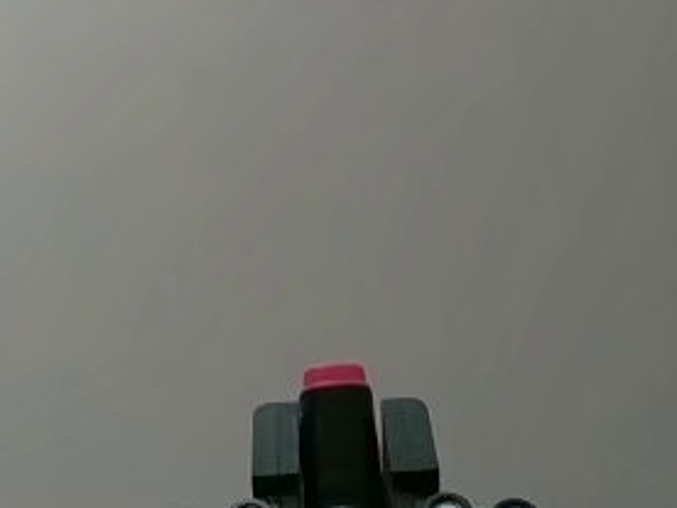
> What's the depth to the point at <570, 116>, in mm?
roughly 337 mm
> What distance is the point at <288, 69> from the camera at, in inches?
roughly 14.5 in
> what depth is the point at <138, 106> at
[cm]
roughly 38.9 cm
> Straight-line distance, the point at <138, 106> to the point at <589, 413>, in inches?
roughly 8.2 in
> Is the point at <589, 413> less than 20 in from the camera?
yes
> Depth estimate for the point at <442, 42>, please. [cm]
roughly 35.2 cm
